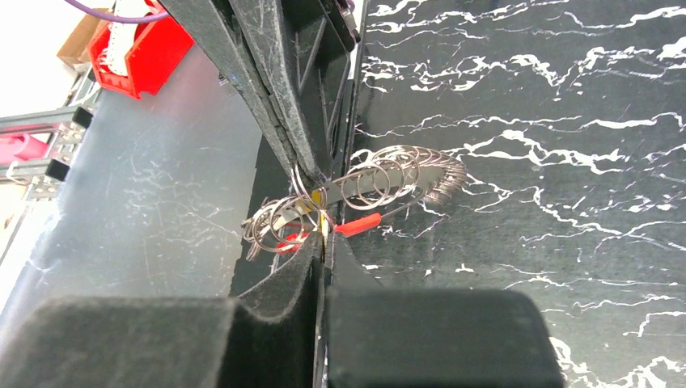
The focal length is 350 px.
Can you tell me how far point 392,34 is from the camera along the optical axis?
498mm

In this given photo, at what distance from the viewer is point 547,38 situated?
1.373ft

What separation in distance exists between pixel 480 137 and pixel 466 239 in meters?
0.122

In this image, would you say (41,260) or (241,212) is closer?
(241,212)

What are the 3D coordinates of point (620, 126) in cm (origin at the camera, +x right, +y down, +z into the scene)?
(28.2, -7.2, 35.2)

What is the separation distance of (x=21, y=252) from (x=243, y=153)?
40.8 cm

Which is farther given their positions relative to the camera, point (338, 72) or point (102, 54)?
point (102, 54)

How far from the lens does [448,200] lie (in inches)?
14.81

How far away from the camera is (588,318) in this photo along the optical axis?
0.297 metres

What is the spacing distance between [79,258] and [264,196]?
1.006ft

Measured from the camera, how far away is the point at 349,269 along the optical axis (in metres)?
0.097

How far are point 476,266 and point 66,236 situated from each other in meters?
0.591

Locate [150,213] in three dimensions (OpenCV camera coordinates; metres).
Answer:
(-0.276, 0.023, 0.498)

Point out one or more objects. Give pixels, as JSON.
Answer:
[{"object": "keyring", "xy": [278, 222]}, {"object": "brass key", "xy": [321, 217]}, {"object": "silvery key", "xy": [396, 180]}]

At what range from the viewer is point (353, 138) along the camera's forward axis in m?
0.445

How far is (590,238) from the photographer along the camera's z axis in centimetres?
32.0

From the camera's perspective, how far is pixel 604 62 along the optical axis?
0.385 m

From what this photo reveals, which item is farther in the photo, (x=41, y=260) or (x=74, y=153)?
(x=74, y=153)
